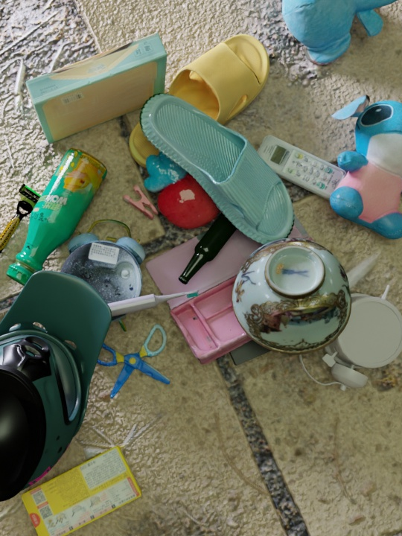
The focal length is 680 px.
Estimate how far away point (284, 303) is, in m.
0.843
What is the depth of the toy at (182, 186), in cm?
98.9
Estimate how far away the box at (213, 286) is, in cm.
98.0
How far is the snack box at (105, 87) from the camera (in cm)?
98.3
